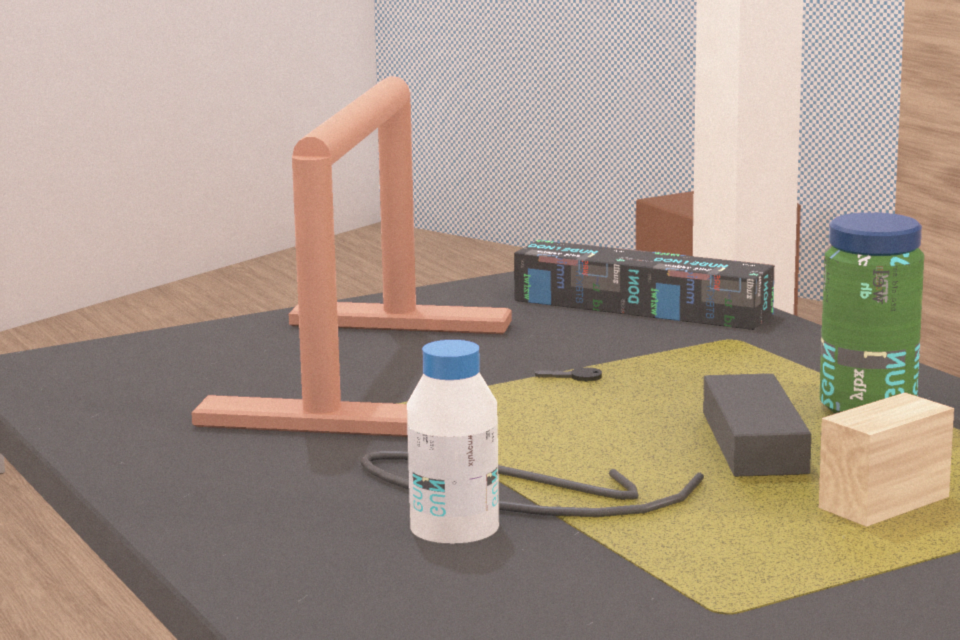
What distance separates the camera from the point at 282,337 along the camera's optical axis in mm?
1401

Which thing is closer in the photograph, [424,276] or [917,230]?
[917,230]

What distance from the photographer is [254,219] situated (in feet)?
17.225

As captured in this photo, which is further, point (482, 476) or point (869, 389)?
point (869, 389)

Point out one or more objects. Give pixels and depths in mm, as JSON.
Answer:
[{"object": "block", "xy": [756, 425], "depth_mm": 1124}]

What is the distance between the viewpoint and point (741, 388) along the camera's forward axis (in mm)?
1189

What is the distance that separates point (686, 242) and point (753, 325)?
2.852 m

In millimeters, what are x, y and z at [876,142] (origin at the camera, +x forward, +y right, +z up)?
(4584, 936, 419)

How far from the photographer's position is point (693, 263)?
1.431m

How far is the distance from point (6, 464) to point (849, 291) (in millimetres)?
2847

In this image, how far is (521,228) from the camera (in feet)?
17.485

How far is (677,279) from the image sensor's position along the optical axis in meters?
1.416

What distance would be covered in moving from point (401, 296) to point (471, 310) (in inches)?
2.06

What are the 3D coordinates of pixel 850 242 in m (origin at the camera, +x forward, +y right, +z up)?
(1.177, 0.225, 0.047)

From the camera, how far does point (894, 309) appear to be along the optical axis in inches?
46.45

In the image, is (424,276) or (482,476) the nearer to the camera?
(482,476)

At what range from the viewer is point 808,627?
36.57 inches

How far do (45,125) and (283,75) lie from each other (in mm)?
811
